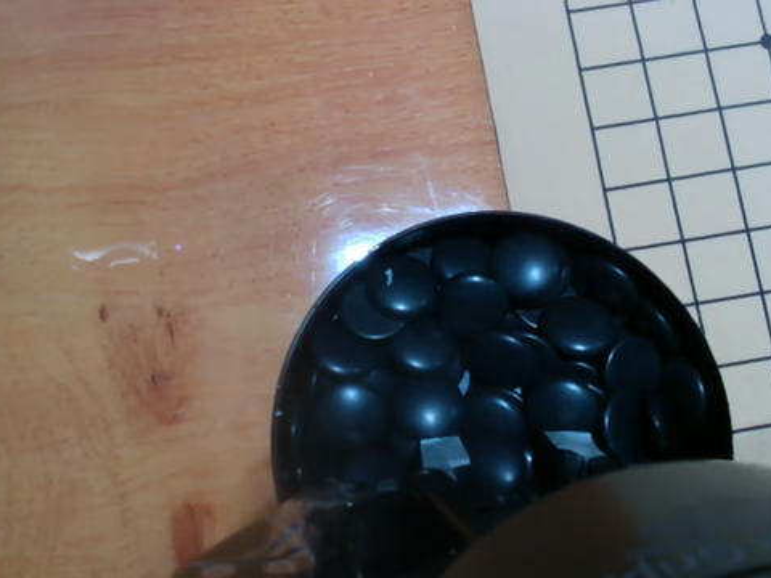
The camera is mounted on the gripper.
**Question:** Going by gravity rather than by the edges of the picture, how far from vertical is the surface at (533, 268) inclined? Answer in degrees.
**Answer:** 80°.

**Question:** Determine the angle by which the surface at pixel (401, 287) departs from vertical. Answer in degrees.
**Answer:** 80°.

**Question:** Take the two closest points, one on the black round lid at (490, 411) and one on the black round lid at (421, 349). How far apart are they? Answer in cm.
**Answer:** 1.0 centimeters.

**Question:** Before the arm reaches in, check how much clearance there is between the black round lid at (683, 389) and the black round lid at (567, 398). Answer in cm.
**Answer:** 1.7 centimeters.

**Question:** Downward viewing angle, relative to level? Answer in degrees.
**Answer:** 82°.

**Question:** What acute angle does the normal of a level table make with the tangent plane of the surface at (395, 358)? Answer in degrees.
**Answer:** 80°.

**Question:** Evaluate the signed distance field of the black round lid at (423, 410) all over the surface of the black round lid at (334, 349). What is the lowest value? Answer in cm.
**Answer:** 1.0 centimeters.

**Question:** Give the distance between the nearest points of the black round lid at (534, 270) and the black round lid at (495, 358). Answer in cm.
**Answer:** 1.0 centimeters.

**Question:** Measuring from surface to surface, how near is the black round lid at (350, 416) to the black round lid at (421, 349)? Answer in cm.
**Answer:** 1.1 centimeters.

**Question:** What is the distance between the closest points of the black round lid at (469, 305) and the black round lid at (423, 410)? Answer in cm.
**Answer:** 1.5 centimeters.

